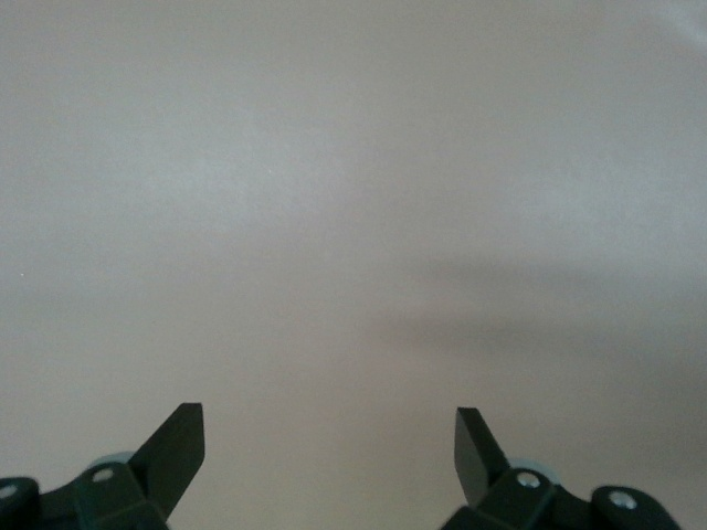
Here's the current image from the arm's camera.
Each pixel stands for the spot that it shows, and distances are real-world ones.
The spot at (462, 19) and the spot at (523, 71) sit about four inches from each other.
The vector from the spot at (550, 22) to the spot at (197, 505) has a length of thirty-three inches.
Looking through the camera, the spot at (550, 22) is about twenty-two inches away.
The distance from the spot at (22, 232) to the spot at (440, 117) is twenty-four inches.
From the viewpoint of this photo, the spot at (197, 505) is twenty-five inches away.
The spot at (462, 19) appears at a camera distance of twenty-two inches.
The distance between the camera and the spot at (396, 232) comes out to twenty-three inches.
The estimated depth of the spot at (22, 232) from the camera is twenty-four inches.
